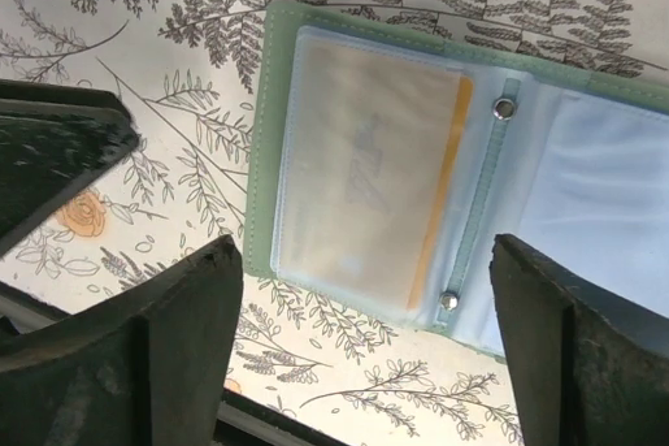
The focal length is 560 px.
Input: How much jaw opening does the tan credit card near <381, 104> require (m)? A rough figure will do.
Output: roughly 0.06 meters
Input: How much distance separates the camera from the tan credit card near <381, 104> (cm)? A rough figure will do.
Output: roughly 18 centimeters
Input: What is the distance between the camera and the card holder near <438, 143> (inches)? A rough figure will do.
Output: roughly 7 inches
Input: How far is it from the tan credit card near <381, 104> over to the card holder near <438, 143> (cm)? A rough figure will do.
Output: roughly 2 centimeters
